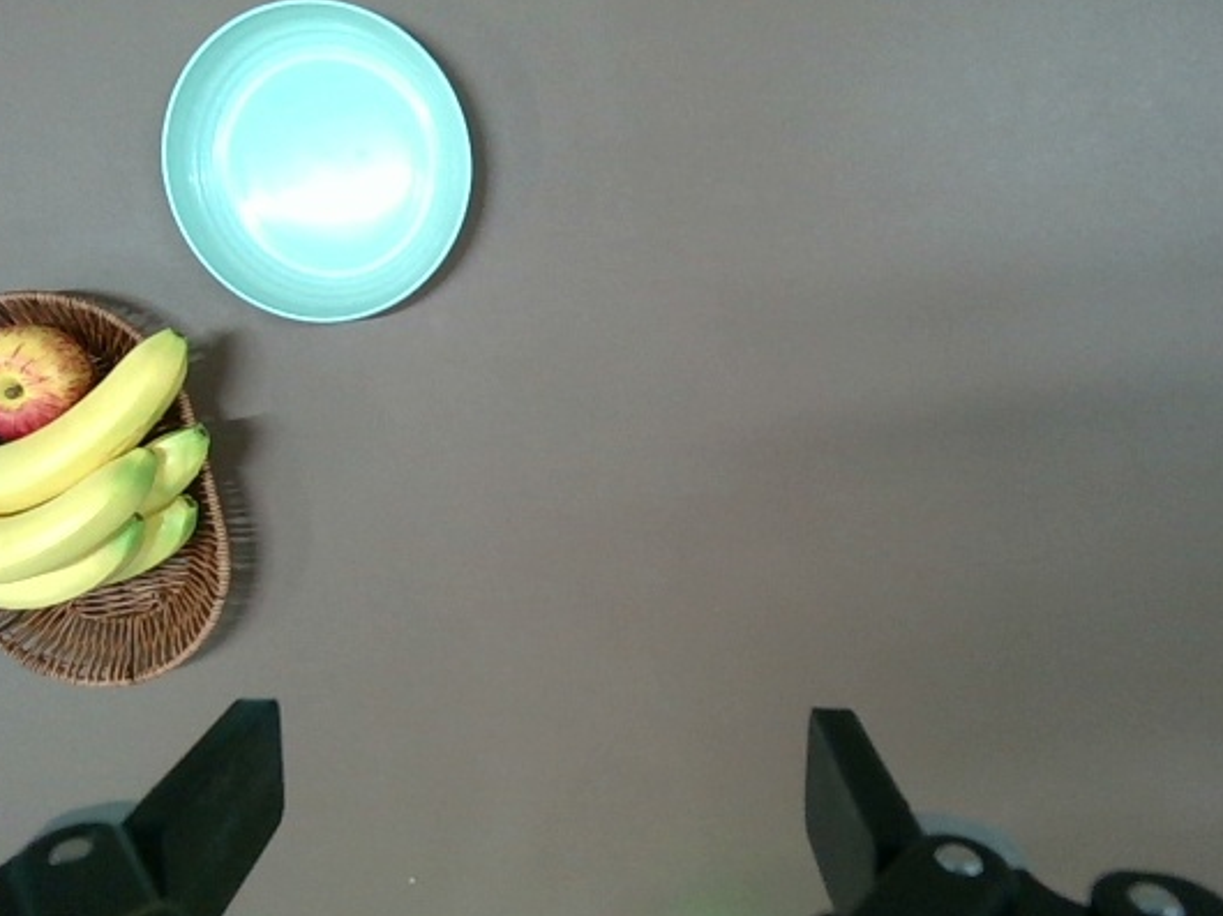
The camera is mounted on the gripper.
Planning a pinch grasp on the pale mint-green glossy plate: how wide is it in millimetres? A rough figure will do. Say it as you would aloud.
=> One hundred ninety-seven millimetres.
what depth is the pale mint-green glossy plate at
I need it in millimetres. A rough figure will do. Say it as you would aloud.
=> Five hundred eighty millimetres.
